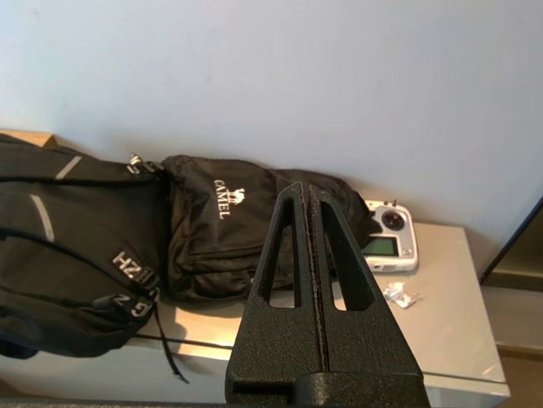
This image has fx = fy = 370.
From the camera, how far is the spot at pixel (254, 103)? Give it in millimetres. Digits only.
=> 660
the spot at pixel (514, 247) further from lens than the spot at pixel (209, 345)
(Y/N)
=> Y
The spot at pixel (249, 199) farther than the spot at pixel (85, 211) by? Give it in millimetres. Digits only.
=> 135
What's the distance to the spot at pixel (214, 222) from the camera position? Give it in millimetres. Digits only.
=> 648
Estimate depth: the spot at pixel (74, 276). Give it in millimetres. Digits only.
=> 497
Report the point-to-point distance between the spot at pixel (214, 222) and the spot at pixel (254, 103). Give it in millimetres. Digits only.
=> 223
